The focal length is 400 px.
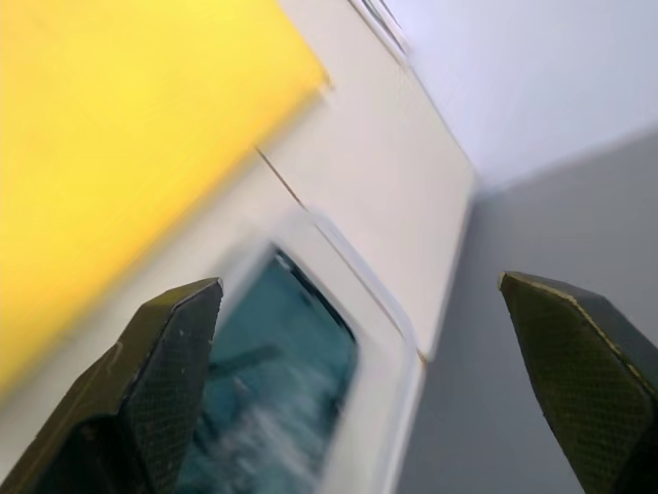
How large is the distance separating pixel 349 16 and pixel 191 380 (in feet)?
1.514

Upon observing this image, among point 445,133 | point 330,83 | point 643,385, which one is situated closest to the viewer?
point 643,385

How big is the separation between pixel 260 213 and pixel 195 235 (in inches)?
1.92

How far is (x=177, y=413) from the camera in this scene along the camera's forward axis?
7.3cm

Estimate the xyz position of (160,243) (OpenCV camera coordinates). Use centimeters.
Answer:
(-8.5, 0.0, 20.2)

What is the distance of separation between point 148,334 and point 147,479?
0.023 metres

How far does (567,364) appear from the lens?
0.074 meters

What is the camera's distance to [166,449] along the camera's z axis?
0.069 metres

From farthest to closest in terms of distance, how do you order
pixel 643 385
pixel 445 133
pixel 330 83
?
1. pixel 445 133
2. pixel 330 83
3. pixel 643 385

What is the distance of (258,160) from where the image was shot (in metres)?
0.266

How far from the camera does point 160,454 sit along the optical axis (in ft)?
0.219

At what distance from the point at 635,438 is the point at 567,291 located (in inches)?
1.09

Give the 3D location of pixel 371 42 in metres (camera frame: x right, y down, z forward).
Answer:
(0.049, -0.237, 0.471)

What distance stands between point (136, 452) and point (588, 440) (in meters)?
0.075

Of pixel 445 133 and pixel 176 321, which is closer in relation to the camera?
pixel 176 321

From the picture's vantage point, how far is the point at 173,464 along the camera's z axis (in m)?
0.072

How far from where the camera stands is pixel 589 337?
6.9 cm

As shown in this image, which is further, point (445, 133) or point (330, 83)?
point (445, 133)

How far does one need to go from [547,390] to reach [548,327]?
1.4 cm

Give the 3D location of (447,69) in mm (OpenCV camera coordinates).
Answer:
(169, -251, 576)

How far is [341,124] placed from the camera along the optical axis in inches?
14.27

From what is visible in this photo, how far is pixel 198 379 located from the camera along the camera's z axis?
86 millimetres
